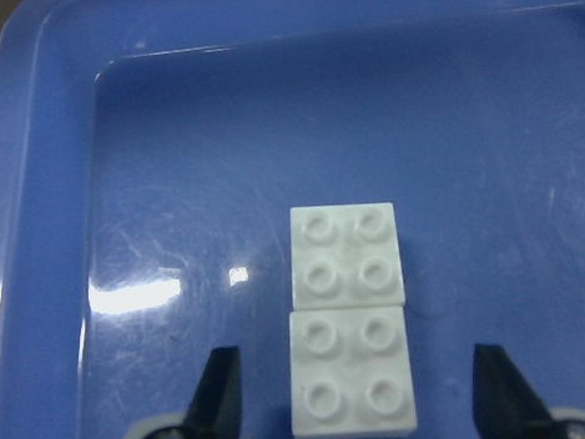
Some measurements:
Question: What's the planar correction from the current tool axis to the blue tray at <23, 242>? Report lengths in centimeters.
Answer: Shift 9.6 centimeters to the left and 3.4 centimeters up.

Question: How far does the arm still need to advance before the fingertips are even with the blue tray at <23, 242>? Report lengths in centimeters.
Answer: 1.2 centimeters along the approach axis.

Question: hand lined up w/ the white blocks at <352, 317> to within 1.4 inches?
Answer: yes

